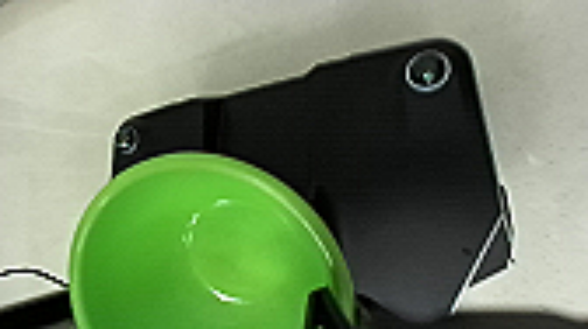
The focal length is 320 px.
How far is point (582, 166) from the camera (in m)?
0.57
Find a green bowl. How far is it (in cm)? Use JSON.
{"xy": [204, 250], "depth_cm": 18.4}
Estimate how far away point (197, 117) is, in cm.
57.1
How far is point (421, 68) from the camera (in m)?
0.41
